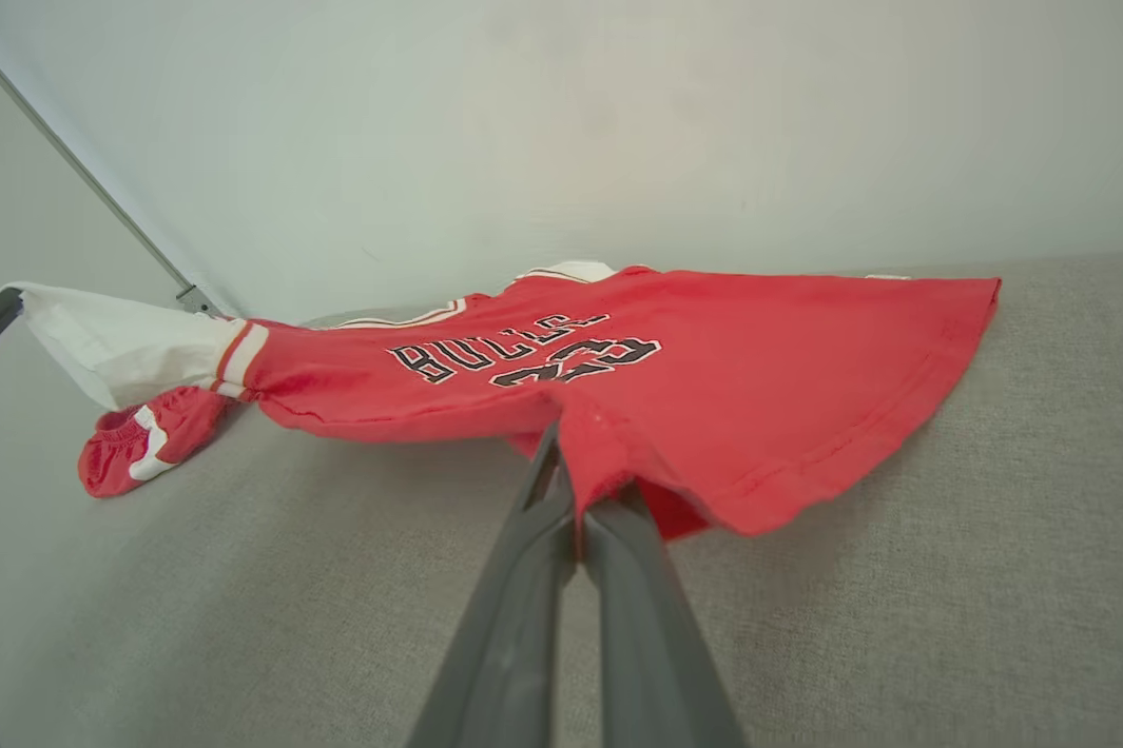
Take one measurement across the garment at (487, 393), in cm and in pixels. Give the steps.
Real size ≈ 40.6 cm
Opposite edges: (85, 378), (933, 411)
Apparent size = sqrt((933 - 85)^2 + (411 - 378)^2) = 849 px
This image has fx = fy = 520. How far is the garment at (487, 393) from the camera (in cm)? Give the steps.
Depth = focal length * real size / apparent size = 520 * 40.6 / 849 = 24.9 cm
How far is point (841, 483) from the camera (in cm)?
21.2
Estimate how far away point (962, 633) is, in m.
0.166
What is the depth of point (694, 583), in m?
0.211
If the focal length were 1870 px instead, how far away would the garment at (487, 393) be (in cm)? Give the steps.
Depth = focal length * real size / apparent size = 1870 * 40.6 / 849 = 89.4 cm
